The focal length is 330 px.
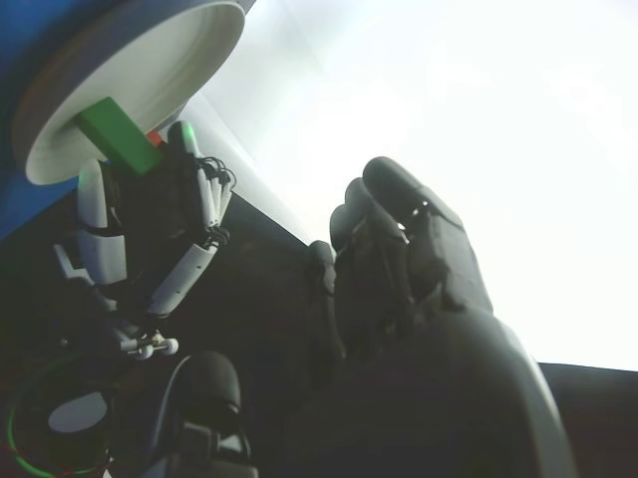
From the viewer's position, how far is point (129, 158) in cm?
26.8

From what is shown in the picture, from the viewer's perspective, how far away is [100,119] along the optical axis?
0.262m
